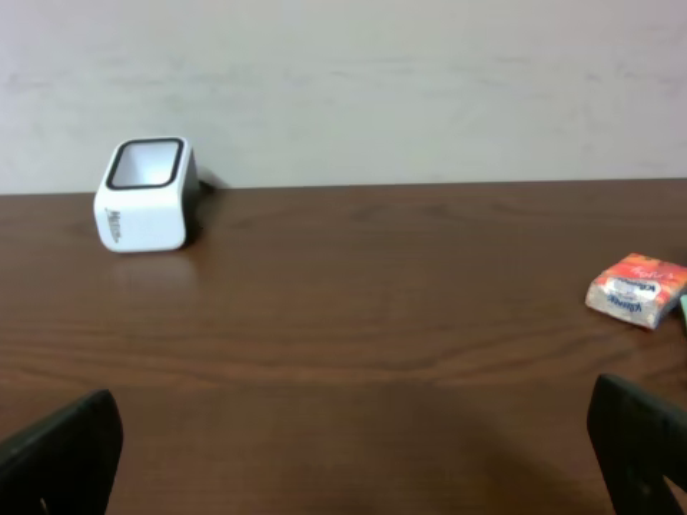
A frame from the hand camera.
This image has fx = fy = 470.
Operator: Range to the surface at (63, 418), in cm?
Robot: About 7.9 cm.
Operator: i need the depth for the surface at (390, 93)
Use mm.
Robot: About 553 mm.
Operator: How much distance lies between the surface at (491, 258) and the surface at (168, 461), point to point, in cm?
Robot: About 33.0 cm.
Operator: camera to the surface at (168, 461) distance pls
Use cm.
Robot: About 27.5 cm.
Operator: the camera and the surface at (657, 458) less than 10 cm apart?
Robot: Yes.
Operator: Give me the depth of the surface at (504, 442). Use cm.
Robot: About 27.6 cm.
